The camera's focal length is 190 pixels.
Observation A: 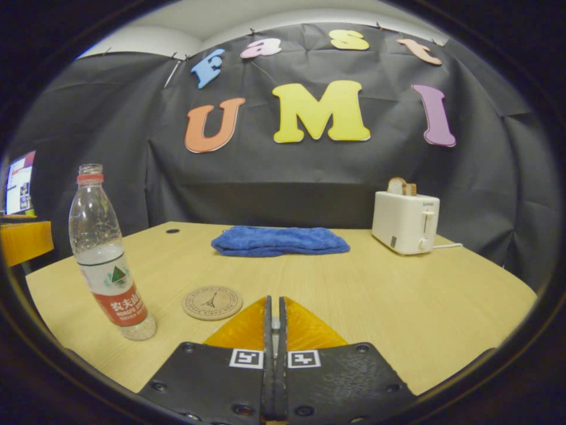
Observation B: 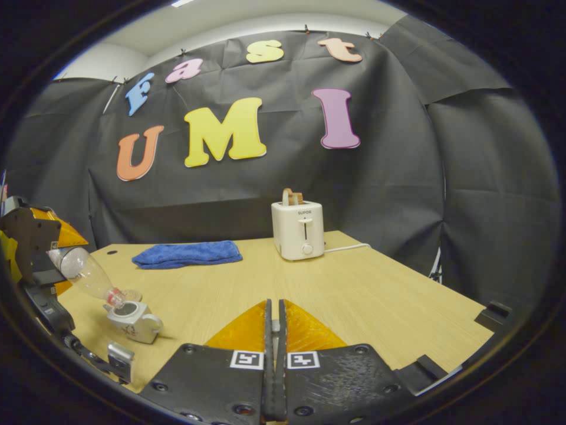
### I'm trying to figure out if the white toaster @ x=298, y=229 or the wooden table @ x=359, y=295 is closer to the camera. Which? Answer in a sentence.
It's the wooden table.

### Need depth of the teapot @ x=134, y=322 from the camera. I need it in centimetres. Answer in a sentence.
The depth is 13.3 centimeters.

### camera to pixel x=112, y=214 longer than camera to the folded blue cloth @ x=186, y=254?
Yes

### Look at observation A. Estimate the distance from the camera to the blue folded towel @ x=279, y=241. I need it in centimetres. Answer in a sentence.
It's about 46.5 centimeters away.

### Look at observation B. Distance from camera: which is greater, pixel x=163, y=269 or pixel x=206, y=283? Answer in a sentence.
Pixel x=163, y=269, it's more distant.

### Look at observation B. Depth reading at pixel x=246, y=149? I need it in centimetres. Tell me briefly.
Roughly 67.9 centimeters from the viewpoint.

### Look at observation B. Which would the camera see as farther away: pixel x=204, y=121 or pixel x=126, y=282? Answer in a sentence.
Pixel x=204, y=121 lies farther out.

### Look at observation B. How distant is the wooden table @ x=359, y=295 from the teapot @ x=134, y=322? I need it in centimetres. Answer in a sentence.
The distance is about 33.8 centimeters.

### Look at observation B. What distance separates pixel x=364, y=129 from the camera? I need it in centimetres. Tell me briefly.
Somewhere near 62.9 centimeters.

